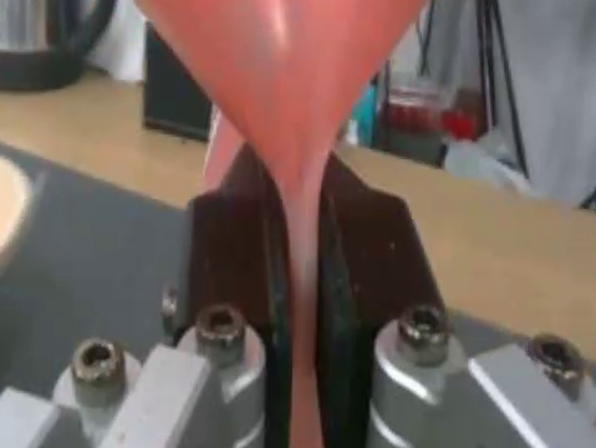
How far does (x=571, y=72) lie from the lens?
2841 millimetres

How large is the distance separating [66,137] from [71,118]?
0.047 meters

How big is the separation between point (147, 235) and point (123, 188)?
80 millimetres

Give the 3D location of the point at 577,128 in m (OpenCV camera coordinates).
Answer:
(1.273, -0.332, 2.893)

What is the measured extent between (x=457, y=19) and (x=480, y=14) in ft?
0.735

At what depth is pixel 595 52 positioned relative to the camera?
277.6 cm

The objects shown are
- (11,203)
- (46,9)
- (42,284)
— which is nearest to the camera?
(11,203)

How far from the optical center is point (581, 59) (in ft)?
9.205

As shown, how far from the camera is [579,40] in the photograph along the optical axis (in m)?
2.786

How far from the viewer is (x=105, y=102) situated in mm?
745

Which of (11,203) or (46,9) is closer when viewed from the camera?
(11,203)

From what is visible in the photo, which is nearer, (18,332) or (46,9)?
(18,332)

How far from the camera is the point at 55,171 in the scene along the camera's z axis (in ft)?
1.877

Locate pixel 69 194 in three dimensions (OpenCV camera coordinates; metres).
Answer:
(-0.213, -0.020, 0.541)

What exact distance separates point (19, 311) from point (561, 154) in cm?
293.3

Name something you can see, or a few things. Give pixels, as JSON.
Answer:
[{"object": "cup", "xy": [296, 28]}]

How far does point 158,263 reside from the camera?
0.477 metres

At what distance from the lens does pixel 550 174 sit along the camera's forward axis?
299.4cm
